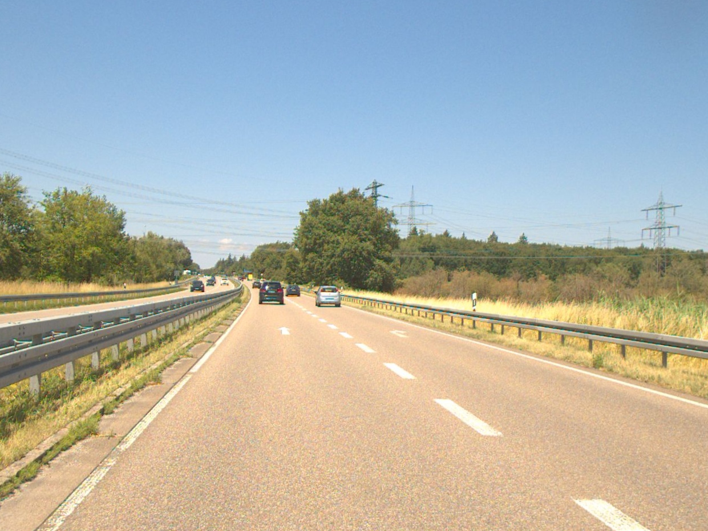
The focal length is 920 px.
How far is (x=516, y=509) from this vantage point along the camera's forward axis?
655 cm

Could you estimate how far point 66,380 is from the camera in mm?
12291

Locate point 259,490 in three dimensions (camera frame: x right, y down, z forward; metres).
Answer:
(-0.71, 1.62, 6.90)

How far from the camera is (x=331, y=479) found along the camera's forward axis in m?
7.36

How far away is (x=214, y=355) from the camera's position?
65.4 feet

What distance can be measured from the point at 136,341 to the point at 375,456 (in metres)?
11.9

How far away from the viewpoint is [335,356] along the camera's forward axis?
2022cm

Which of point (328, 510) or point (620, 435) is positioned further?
point (620, 435)

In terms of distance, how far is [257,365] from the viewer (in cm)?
1761

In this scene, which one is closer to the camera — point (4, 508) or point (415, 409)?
point (4, 508)

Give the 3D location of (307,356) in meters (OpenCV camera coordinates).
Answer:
(-0.99, 1.88, 19.81)

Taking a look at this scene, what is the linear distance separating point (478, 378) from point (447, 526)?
10.0 m

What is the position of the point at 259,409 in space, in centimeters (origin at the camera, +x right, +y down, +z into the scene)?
(-117, 169, 1126)

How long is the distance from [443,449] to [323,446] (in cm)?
115

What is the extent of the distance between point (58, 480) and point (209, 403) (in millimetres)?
4727

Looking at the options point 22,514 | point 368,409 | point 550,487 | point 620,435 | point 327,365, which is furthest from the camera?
point 327,365

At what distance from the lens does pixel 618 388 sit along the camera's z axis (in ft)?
48.9

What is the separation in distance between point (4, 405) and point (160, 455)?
3.13 meters

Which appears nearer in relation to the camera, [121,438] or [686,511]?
[686,511]

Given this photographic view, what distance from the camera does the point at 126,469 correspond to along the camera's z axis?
755 centimetres

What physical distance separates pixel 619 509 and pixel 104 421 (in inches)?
227

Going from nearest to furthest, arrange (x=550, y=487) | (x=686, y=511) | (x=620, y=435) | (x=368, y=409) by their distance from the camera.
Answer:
1. (x=686, y=511)
2. (x=550, y=487)
3. (x=620, y=435)
4. (x=368, y=409)

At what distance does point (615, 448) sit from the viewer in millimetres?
9161
